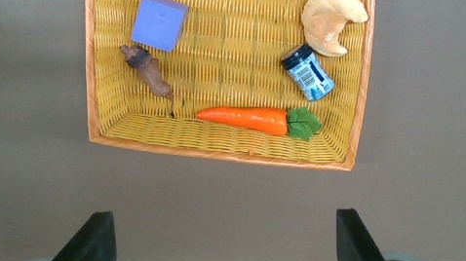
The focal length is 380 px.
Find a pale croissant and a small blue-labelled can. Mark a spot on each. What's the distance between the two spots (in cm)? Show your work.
Pale croissant: at (330, 20), depth ≈ 51.6 cm
Small blue-labelled can: at (307, 73), depth ≈ 53.6 cm
Offset across the image ≈ 7.8 cm
Depth offset = 53.6 - 51.6 = 2.0 cm
Total distance = √(offset across the image² + depth offset²) = √(7.8² + 2.0²) = 8.1 cm
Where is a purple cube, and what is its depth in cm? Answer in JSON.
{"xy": [159, 23], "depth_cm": 50.7}
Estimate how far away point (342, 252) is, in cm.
13.9
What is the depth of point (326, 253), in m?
0.63
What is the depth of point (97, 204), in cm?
61.9
